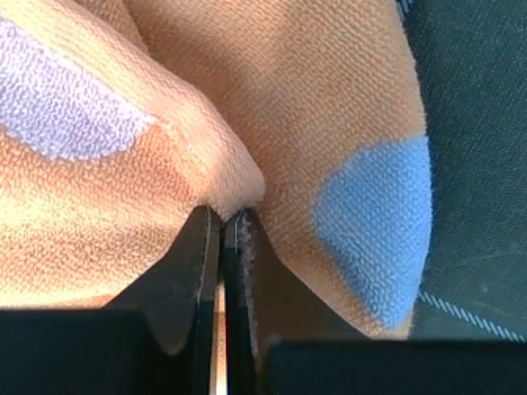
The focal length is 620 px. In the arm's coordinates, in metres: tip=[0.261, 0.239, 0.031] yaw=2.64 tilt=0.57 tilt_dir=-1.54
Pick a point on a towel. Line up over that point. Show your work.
Towel: pixel (115, 19)
Spot straight below the gripper: (246, 192)
Gap right in the image ≈ -0.024 m
Gap up in the image ≈ 0.048 m
Image right, in the arm's axes = (cos(yaw), sin(yaw)) = (cos(2.64), sin(2.64)) = (-0.877, 0.481)
Image up, in the arm's axes = (-sin(yaw), cos(yaw)) = (-0.481, -0.877)
Move = gap right × image right + gap up × image up = -0.024 × (-0.877, 0.481) + 0.048 × (-0.481, -0.877) = (-0.002, -0.054) m
Goal = tip + move = (0.261, 0.239) + (-0.002, -0.054) = (0.259, 0.185) m
Length of the move = √((-0.002)² + (-0.054)²) = 0.054 m
Lined up to begin with (within 0.02 m)? 0.054 ≥ 0.02, so no
